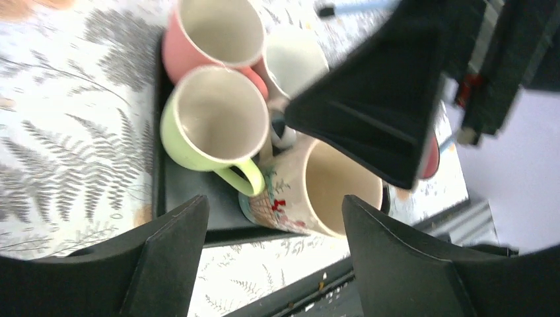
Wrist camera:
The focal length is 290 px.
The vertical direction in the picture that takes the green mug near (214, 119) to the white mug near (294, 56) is up.
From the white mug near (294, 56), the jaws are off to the left as seen in the photo.
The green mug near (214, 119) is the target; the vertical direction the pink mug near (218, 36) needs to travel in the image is down.
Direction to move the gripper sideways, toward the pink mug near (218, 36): left.
